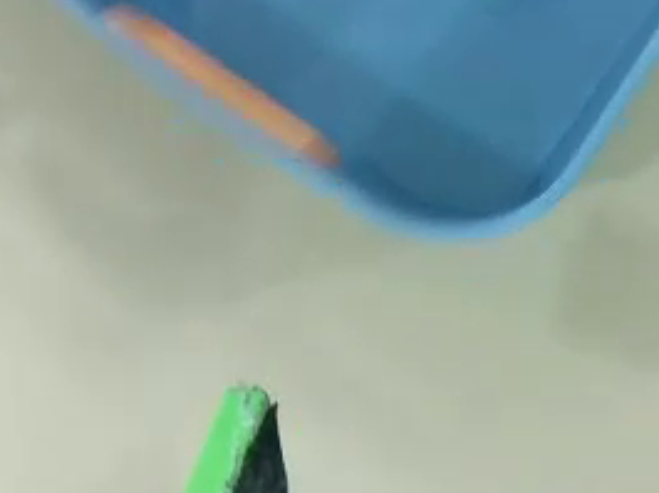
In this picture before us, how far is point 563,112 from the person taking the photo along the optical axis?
0.997ft

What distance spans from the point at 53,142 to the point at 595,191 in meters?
0.21

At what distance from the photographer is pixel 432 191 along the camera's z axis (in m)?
0.31

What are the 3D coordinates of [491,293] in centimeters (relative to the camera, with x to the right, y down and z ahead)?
(5.7, 1.7, 31.4)

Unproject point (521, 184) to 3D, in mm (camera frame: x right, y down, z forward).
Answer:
(66, -21, 306)

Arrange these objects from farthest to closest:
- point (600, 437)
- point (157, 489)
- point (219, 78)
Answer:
1. point (157, 489)
2. point (600, 437)
3. point (219, 78)

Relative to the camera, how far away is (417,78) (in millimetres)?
315

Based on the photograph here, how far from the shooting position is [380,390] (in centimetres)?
32.1

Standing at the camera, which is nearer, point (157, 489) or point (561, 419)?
point (561, 419)

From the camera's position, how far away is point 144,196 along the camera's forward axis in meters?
0.34

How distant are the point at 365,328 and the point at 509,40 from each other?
4.55 inches

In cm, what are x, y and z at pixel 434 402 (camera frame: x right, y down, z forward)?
(3.7, 5.6, 31.7)

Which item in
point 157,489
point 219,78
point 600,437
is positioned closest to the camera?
point 219,78

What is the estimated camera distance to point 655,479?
29.9cm

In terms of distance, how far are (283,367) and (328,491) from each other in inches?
1.91

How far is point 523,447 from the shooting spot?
12.20 inches

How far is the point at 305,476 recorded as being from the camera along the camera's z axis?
1.069ft

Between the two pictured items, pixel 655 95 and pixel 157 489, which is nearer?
pixel 655 95

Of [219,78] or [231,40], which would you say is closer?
[219,78]

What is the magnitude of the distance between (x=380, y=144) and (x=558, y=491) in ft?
0.46

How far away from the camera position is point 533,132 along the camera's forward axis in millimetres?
306

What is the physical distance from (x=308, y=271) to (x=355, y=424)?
0.06 meters

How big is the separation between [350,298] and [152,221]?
83 millimetres
